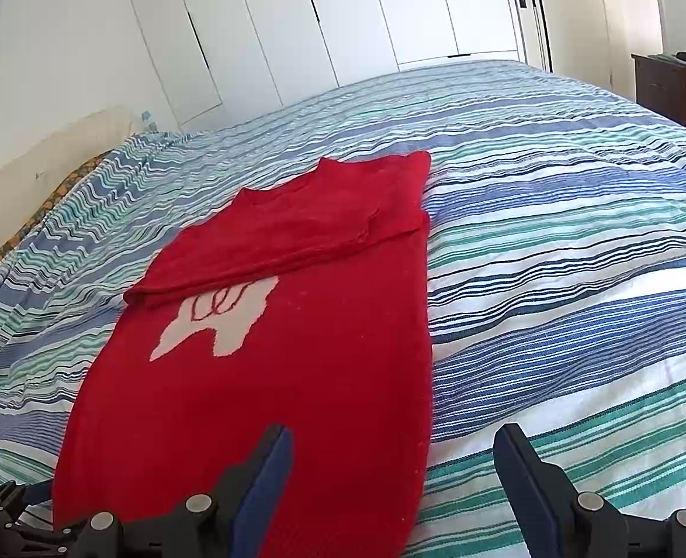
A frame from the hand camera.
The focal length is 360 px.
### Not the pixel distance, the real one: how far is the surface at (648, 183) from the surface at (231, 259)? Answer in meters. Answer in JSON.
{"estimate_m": 0.447}

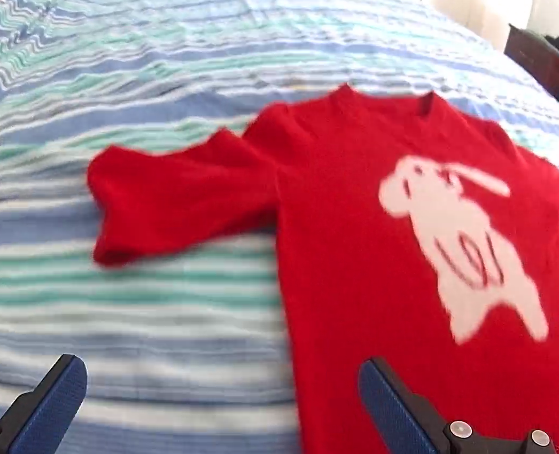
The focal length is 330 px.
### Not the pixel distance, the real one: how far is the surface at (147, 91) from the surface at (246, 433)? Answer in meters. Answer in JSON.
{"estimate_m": 0.432}

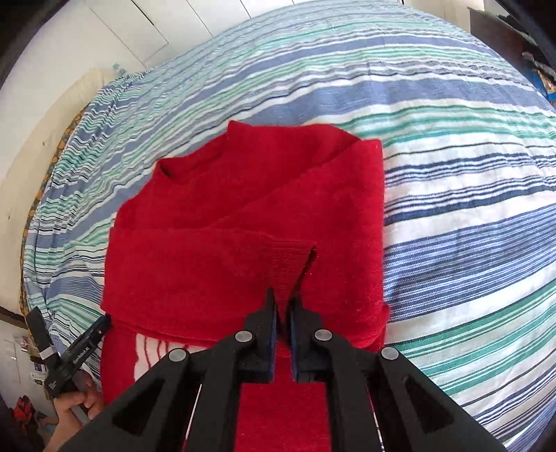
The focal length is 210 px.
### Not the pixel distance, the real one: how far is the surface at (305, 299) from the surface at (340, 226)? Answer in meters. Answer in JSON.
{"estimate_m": 0.052}

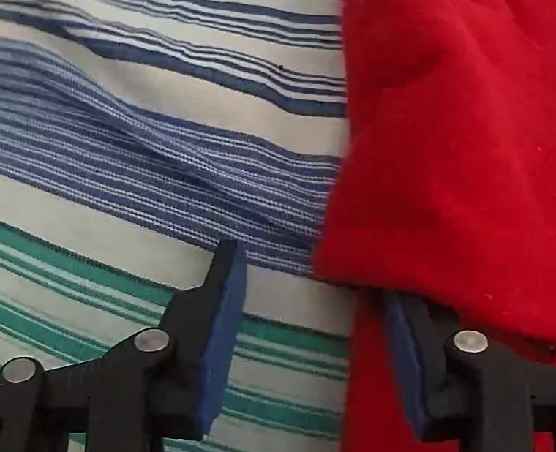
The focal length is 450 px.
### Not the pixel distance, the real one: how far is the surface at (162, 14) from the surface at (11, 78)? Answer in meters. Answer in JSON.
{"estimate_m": 0.065}

